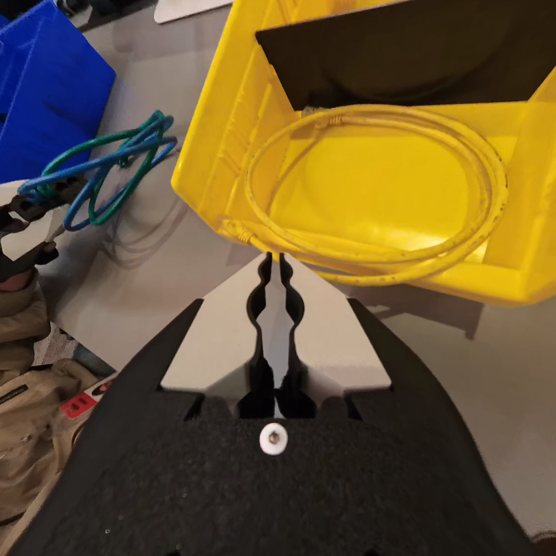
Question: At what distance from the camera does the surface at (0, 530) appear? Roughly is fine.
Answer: approx. 10 inches

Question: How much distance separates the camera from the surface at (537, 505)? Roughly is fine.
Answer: approx. 5 inches

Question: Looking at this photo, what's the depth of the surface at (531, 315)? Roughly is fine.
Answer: approx. 6 inches

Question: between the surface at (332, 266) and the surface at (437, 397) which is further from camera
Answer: the surface at (332, 266)

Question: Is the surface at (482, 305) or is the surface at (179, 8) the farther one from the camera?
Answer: the surface at (179, 8)

